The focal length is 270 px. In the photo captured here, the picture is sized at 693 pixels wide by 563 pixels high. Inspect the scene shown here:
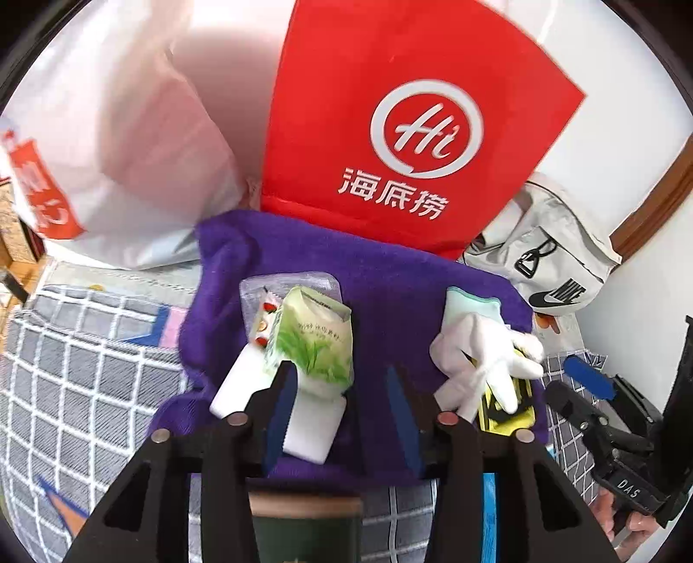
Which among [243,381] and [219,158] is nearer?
[243,381]

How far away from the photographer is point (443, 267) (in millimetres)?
275

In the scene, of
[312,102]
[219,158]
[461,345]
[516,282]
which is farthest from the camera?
[516,282]

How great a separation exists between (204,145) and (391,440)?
273 mm

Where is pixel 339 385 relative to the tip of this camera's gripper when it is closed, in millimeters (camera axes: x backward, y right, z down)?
(-29, -2, 17)

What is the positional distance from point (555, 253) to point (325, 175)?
0.295m

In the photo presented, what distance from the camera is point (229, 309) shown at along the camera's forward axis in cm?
18.3

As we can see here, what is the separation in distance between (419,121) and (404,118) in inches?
0.43

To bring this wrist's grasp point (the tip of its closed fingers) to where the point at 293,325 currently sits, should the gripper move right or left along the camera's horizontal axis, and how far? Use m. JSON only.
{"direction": "left", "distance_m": 0.031}

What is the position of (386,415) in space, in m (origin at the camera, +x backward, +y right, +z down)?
(-0.207, 0.037, 0.096)

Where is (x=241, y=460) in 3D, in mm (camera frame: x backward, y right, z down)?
(-62, -29, 45)

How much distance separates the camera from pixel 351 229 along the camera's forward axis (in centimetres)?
24.9

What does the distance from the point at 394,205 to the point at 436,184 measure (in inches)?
1.67

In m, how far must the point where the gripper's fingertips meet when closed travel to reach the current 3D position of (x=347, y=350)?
0.049

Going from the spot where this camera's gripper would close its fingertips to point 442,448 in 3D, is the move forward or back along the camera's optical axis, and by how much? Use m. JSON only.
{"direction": "back", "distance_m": 0.063}

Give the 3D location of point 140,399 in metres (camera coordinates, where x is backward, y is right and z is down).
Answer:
(-0.153, -0.158, 0.076)

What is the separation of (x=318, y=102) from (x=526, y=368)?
0.287 m

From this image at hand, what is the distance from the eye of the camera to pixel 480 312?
10.32 inches

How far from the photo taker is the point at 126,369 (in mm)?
159

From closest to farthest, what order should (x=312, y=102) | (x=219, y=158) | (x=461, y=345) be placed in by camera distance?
(x=312, y=102)
(x=219, y=158)
(x=461, y=345)

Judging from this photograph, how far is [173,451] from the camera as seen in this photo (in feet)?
0.201

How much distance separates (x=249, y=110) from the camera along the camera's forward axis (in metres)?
0.219

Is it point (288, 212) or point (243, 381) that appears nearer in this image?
point (243, 381)

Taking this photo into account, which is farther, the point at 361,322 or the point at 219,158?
the point at 361,322

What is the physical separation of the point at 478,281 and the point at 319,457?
256mm

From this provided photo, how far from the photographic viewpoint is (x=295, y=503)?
0.111 m

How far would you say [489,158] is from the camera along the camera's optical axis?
0.170m
